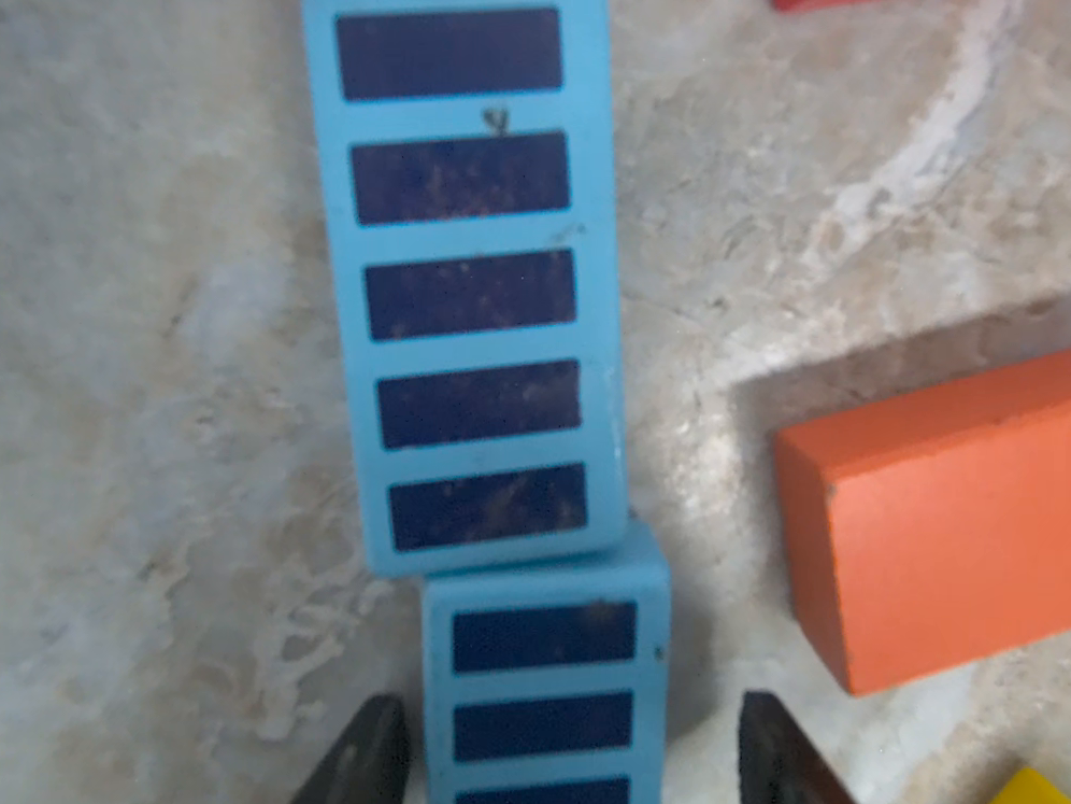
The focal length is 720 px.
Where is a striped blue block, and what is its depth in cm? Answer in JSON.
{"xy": [457, 64], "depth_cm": 6.9}
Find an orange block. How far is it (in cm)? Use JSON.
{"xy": [1002, 507], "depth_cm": 8.8}
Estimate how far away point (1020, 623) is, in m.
0.091
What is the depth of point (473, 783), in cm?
8.4
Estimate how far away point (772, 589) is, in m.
0.103
